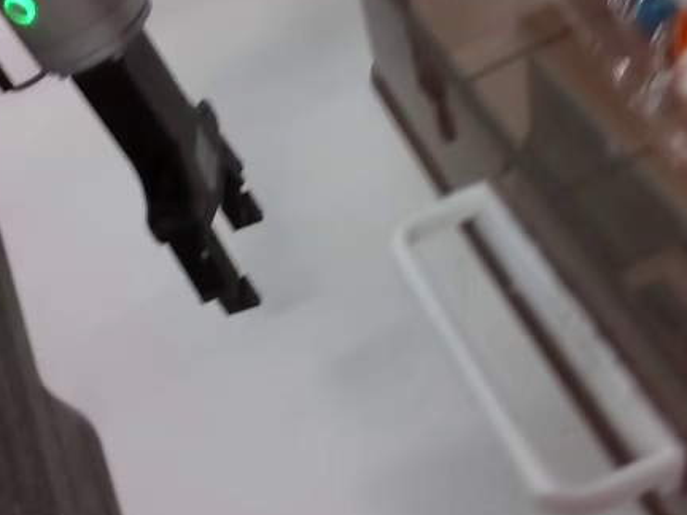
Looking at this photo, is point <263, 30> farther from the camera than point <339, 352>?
yes

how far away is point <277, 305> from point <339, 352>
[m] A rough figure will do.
approx. 0.05 metres

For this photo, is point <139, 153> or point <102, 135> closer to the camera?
point <139, 153>

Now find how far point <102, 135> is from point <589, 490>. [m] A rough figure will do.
approx. 0.51 metres

